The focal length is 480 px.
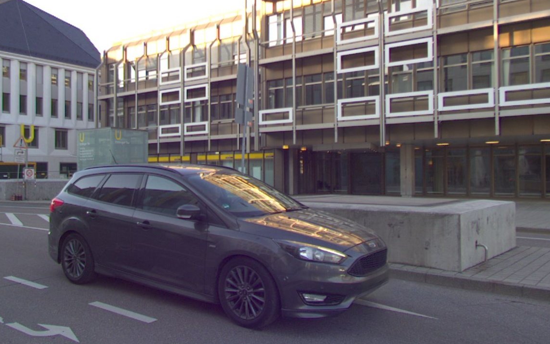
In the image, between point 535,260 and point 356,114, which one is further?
point 356,114

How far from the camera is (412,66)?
84.4 ft

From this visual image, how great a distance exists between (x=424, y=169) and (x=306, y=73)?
991cm

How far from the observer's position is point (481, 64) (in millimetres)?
27288

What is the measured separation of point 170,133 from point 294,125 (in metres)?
13.3

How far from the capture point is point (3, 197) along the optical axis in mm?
24737

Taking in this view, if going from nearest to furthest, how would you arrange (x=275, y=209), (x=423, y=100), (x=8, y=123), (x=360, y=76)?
(x=275, y=209) < (x=423, y=100) < (x=360, y=76) < (x=8, y=123)

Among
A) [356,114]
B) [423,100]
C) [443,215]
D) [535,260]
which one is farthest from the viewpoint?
[356,114]

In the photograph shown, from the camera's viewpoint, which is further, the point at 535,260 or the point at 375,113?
the point at 375,113

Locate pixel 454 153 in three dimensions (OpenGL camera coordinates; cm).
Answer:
(1266, 134, -3668)

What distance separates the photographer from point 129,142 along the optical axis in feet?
89.7

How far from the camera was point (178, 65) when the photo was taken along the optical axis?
121 ft

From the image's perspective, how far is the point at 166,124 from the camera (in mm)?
44343

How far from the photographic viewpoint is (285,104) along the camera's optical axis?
29454 mm

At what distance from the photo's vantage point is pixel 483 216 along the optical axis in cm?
705

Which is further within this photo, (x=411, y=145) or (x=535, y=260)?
(x=411, y=145)

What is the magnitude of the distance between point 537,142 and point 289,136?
1372cm

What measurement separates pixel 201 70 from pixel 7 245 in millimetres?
28519

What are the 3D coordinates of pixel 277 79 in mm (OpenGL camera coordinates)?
(81, 5469, -29453)

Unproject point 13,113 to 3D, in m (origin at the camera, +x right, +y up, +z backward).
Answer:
(-25.31, 5.50, -43.79)

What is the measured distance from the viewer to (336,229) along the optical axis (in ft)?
15.3

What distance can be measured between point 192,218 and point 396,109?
74.1 feet

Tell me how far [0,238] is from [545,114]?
22.3m
